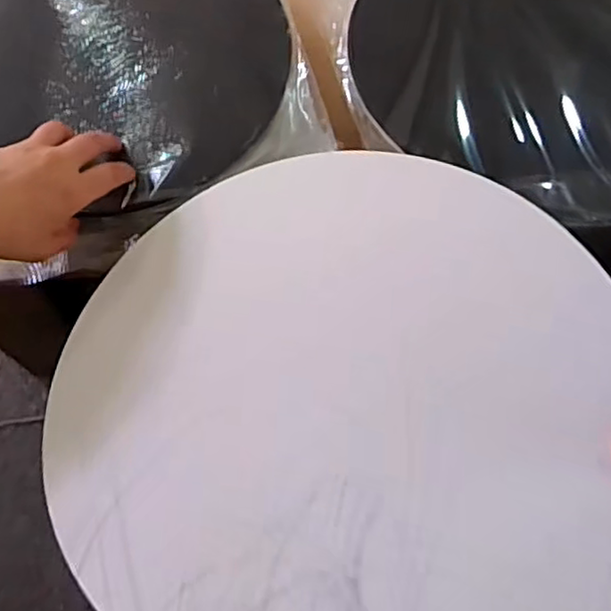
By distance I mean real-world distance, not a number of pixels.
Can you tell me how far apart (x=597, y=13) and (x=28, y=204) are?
1.589 ft

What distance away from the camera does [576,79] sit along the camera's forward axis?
526mm

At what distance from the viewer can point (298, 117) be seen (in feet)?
1.571

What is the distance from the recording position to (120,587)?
12.16 inches

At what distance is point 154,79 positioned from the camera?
0.469 meters

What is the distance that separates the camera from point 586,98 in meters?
0.519

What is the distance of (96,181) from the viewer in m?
0.397

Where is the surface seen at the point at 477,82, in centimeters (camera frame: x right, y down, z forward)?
(13.5, -18.2, 52.2)

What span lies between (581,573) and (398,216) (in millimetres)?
195

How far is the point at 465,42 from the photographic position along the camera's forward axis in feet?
1.754

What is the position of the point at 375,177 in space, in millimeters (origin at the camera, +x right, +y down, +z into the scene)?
(43, -86, 425)

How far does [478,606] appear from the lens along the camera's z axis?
313 millimetres

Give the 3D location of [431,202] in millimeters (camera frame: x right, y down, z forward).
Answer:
(74, -66, 409)

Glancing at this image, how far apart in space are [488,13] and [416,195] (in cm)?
23.7

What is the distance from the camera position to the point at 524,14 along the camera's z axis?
21.59 inches

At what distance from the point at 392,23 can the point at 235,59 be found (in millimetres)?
135
